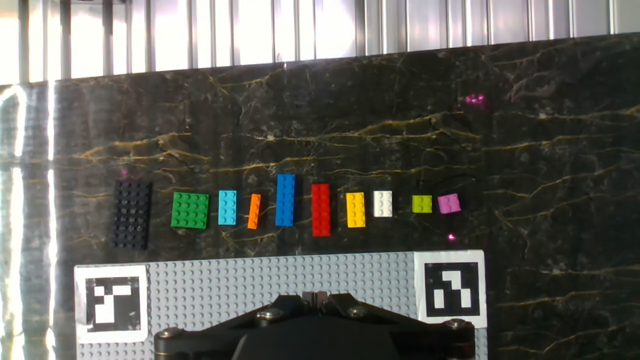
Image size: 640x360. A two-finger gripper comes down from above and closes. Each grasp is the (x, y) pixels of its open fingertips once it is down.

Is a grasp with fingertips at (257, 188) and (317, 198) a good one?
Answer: No

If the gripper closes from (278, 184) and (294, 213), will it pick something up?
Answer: No

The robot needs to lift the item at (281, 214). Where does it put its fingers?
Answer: [[279, 156], [290, 246]]

